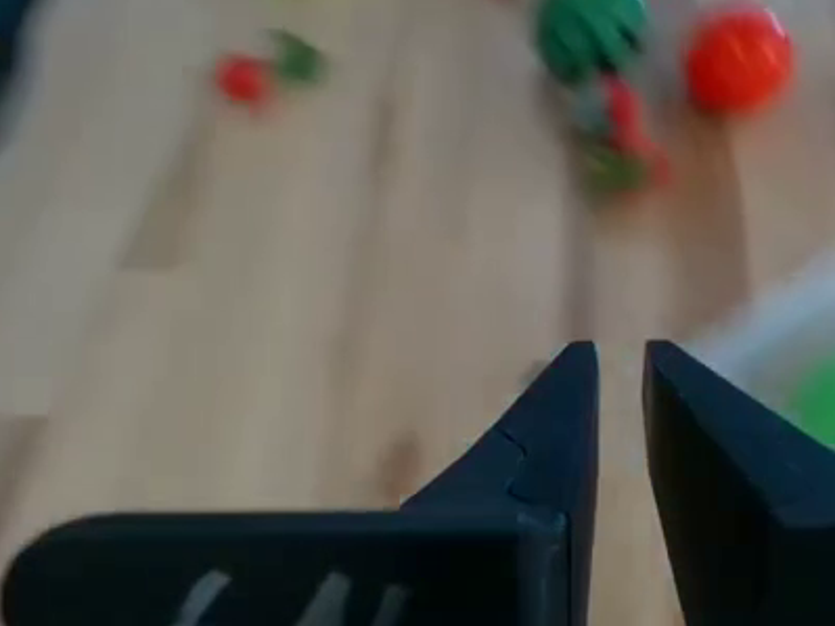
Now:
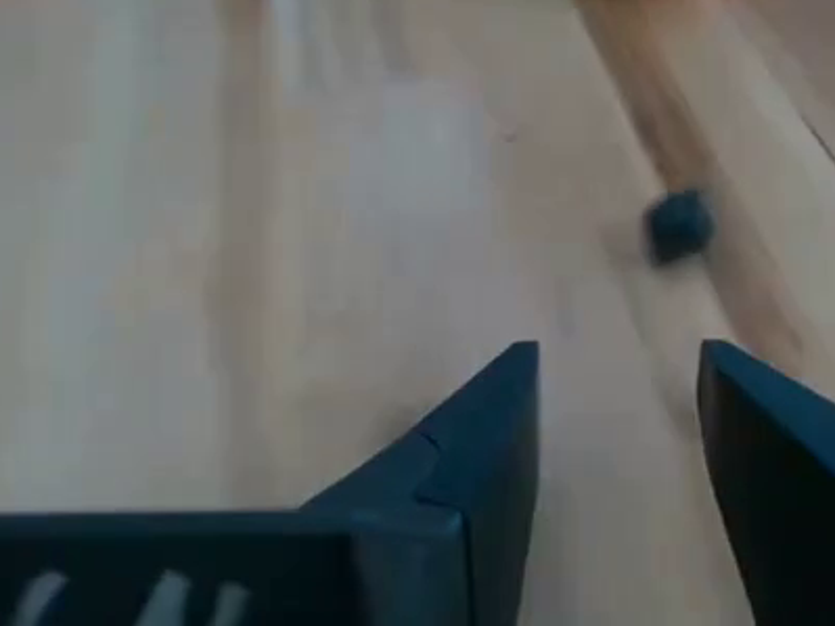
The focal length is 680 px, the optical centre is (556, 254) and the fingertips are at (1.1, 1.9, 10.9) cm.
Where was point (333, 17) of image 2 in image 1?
[424, 186]
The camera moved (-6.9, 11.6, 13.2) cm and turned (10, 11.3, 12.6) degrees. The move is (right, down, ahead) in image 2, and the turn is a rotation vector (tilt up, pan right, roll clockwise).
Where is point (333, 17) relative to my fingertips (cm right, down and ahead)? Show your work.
In image 1: (424, 186)
Lens distortion: small
Corrected for the turn = (424, 186) rotated by (-10, -11.3, -12.6) degrees = (278, 352)
Parallax in y = 352 - 17 = 335 px
Pixels from centre = 352 - 254 = 98 px
Depth = (focal length × move down - pixels from centre × move ahead) / parallax = (680 × 11.6 - 98 × 13.2) / 335 = (7888 - 1293.6) / 335 = 6594.4 / 335 = 19.7 cm
Right of the camera = (x - centre x) × depth / focal length = (333 - 556) × 19.7 / 680 = -6.5 cm
Down from the camera = (y - centre y) × depth / focal length = (17 - 254) × 19.7 / 680 = -6.9 cm
Offset = (right, down, depth) - fingertips = (-6.5, -6.9, 19.7) - (1.1, 1.9, 10.9) = (-7.6, -8.8, 8.8) cm
Would closing now pinch that exact spot? no
